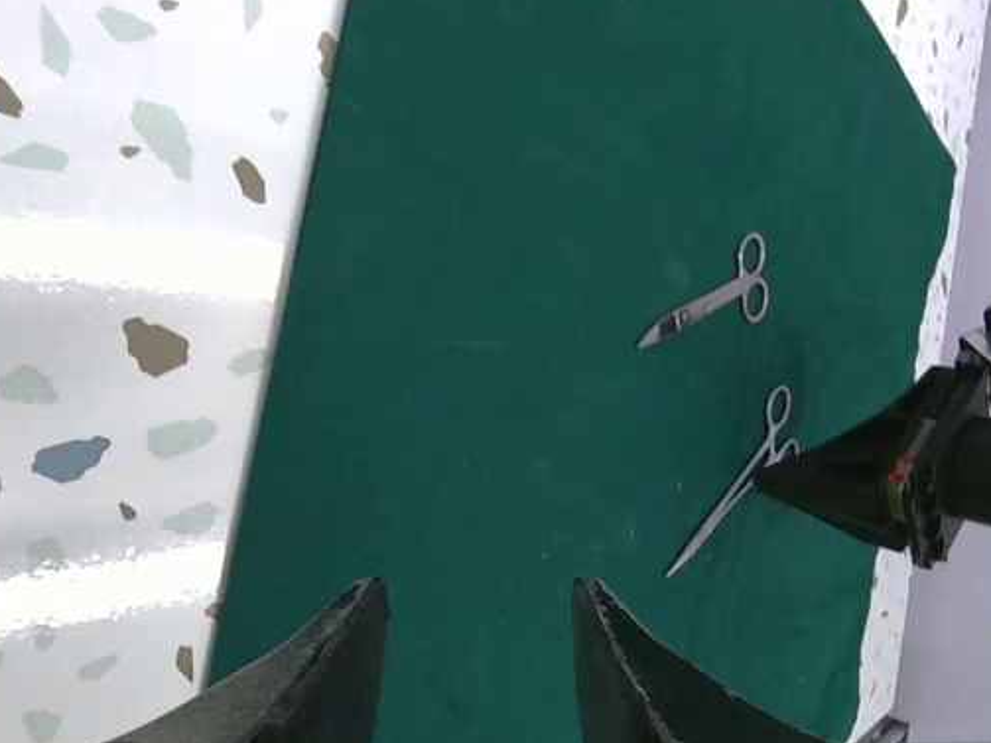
- Advance the TCP 6.1 inches along its approach direction: would it remain short of the cloth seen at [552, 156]?
- yes
- lateral offset of the scissors seen at [749, 288] from the gripper fingers?
- About 5.7 inches right, I think.
- What's the forward offset of the scissors seen at [749, 288] from the fingertips along the tool axis?
- About 11.6 inches.
- Determine whether the gripper is lined up with the cloth to a tolerance of 0.7 inches.
- no
